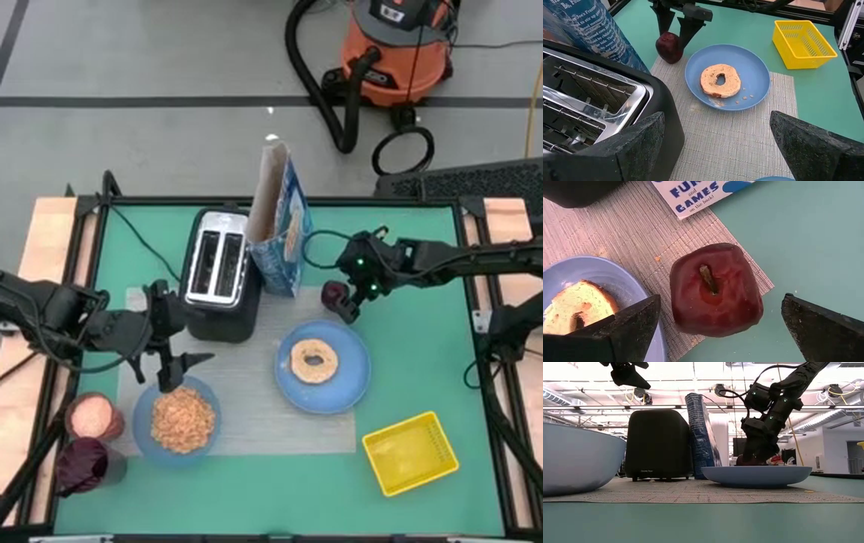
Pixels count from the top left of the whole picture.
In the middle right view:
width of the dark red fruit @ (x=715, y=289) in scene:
4.9 centimeters
